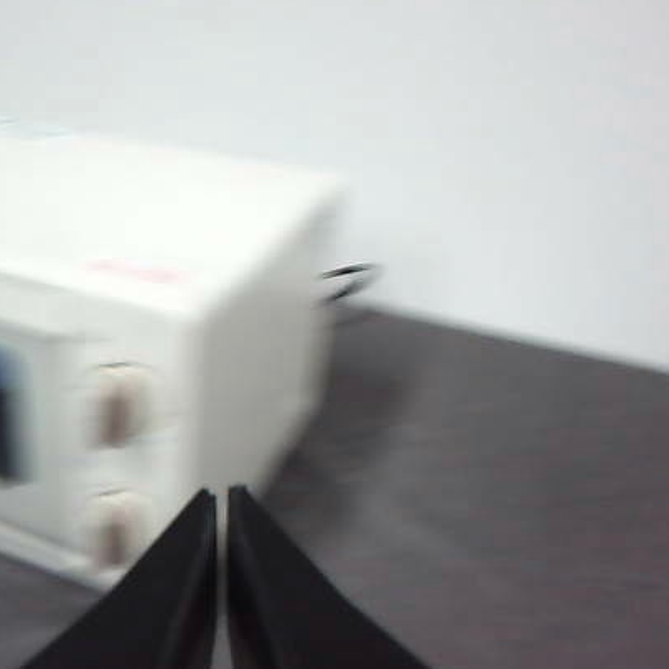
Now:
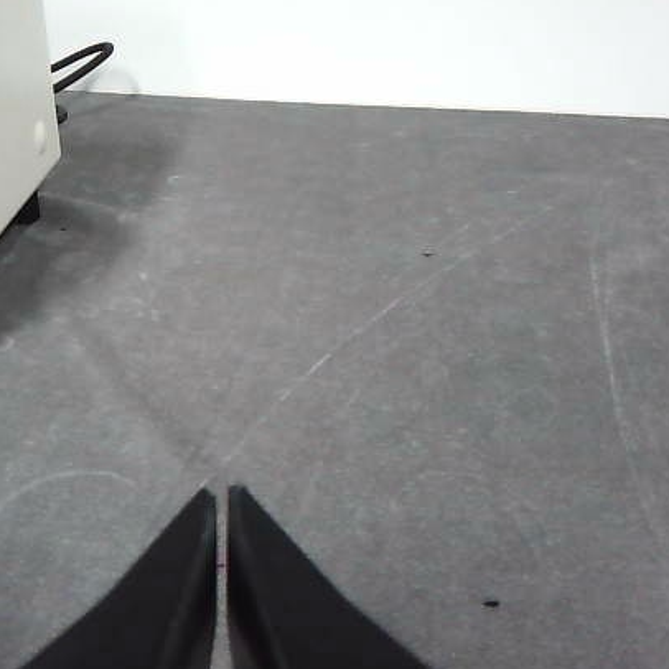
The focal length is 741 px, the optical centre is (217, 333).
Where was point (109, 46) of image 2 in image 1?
[374, 269]
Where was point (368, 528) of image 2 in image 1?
out of view
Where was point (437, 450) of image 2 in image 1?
out of view
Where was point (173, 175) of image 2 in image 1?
[407, 423]
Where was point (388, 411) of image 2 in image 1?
out of view
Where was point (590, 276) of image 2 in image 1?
out of view
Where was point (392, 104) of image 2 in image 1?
[647, 365]
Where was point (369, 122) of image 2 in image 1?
[618, 386]
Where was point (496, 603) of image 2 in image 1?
out of view
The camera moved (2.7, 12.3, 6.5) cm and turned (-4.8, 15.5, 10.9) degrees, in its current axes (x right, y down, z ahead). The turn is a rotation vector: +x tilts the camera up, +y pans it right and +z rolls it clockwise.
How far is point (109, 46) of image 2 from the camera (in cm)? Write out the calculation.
In image 1: (374, 269)
Lens distortion: small
Without the rotation = (374, 269) rotated by (4.8, -15.5, -10.9) degrees = (152, 198)
Parallax in y = 198 - 46 = 152 px
Pixels from centre = 198 - 333 = -135 px
Depth = (focal length × move down - pixels from centre × move ahead) / parallax = (741 × 12.3 - (-135) × 6.5) / 152 = (9114.3 - (-877.5)) / 152 = 9991.8 / 152 = 65.7 cm
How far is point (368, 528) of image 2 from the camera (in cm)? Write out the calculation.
In image 1: out of view, so can't triangulate
Depth by eye ≈ 26.9 cm
